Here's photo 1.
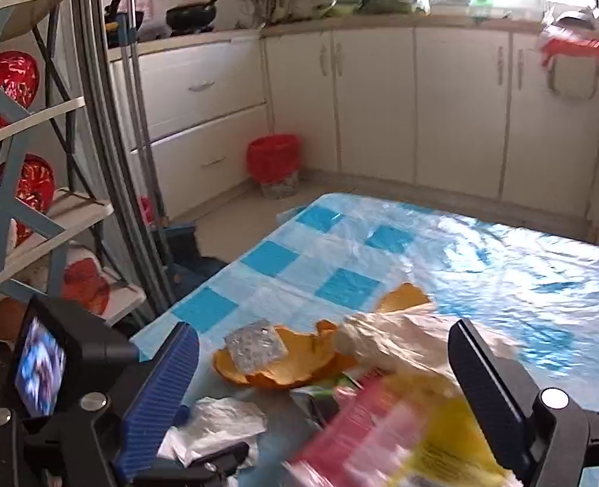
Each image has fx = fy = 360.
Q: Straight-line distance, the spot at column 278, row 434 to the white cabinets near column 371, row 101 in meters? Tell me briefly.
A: Roughly 1.403 meters.
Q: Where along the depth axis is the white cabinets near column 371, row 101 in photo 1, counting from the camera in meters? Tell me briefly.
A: Looks like 1.406 meters.
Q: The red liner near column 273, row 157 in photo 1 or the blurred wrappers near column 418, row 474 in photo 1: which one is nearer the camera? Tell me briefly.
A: That would be the blurred wrappers.
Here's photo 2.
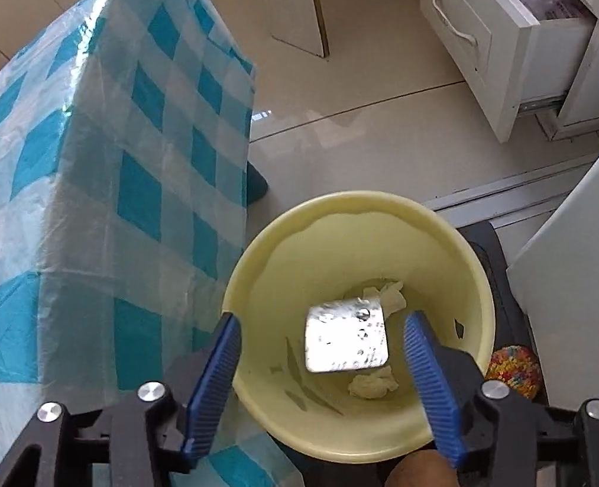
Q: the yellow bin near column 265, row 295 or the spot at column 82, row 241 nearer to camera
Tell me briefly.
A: The spot at column 82, row 241.
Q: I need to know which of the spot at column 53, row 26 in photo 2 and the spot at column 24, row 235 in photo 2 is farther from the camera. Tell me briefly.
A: The spot at column 53, row 26 in photo 2 lies farther out.
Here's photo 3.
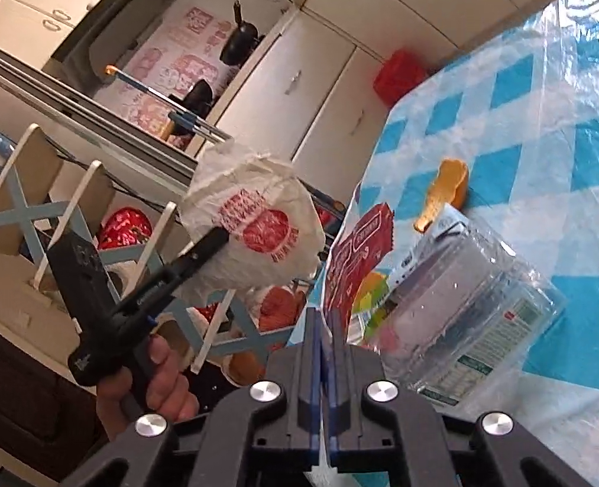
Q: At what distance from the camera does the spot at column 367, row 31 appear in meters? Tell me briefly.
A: Roughly 1.454 meters from the viewpoint.
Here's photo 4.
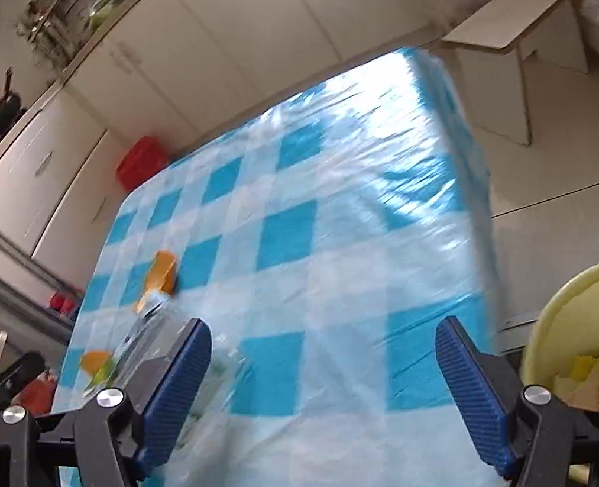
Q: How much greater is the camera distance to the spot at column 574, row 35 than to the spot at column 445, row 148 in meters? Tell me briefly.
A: The spot at column 574, row 35 is 0.353 meters farther back.
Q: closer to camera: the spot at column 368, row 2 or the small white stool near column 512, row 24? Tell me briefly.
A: Closer: the small white stool near column 512, row 24
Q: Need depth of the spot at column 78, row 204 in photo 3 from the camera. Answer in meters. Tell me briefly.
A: It's about 0.546 meters away.
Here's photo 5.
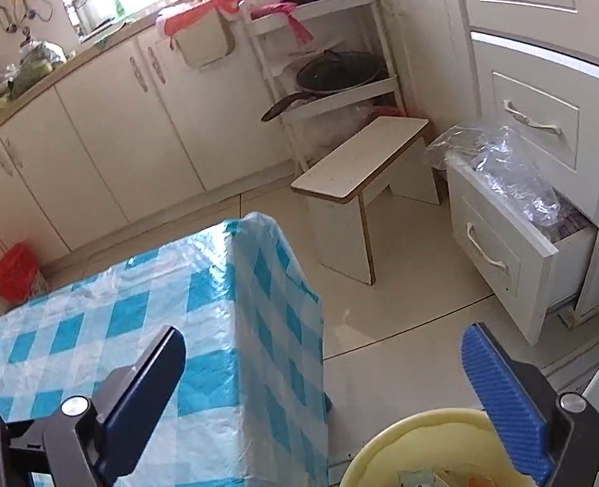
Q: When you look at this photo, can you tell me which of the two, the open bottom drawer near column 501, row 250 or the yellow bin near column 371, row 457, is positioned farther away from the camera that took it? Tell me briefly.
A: My answer is the open bottom drawer.
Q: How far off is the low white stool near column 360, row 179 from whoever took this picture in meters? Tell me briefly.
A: That's 0.749 meters.
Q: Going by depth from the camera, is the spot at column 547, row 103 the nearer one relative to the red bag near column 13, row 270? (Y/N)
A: Y
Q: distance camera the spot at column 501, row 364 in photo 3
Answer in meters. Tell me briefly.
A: Maybe 0.162 meters.
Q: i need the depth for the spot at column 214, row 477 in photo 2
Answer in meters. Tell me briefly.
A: I'd estimate 0.245 meters.
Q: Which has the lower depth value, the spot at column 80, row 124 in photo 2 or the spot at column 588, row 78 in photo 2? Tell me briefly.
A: The closer one is the spot at column 80, row 124 in photo 2.
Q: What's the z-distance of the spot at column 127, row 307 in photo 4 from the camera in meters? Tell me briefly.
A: Estimated at 0.383 meters.
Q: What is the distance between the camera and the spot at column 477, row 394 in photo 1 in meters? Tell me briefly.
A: That's 0.085 meters.
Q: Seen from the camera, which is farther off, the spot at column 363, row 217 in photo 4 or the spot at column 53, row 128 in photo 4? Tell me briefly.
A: The spot at column 53, row 128 in photo 4 is farther.
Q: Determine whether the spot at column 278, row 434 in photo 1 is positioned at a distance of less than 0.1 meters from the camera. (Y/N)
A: N
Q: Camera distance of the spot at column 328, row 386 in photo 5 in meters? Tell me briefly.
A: 0.694 meters from the camera.
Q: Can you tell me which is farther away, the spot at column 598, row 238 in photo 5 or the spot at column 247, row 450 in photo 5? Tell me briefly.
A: The spot at column 598, row 238 in photo 5 sits farther back.
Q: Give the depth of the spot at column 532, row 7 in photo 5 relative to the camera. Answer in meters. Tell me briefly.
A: Somewhere near 0.325 meters.
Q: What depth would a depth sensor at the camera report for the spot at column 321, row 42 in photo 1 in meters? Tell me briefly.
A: Estimated at 1.388 meters.
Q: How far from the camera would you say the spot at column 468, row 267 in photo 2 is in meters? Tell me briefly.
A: Somewhere near 0.250 meters.
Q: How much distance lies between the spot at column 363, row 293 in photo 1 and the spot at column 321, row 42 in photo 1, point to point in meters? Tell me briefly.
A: About 1.356 meters apart.
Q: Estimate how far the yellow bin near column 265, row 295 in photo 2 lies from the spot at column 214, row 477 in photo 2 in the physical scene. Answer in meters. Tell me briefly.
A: Around 0.178 meters, point to point.
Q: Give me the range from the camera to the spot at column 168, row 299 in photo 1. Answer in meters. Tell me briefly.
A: I'd say 0.858 meters.
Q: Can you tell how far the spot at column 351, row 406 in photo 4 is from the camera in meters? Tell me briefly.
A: Roughly 0.177 meters from the viewpoint.
